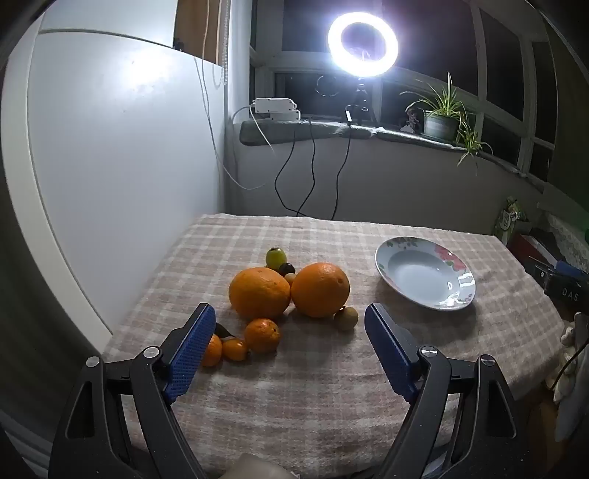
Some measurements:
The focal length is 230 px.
1. How much more depth does the tan round fruit at pixel (347,318) have than the checked tablecloth at pixel (331,369)? Answer in metres.
0.035m
2. Depth comparison between point (425,314) and the potted plant at pixel (440,118): which is farther?
the potted plant at pixel (440,118)
3. From where this photo was taken, how far away is the white panel at pixel (110,166)? Answer in metres.
0.223m
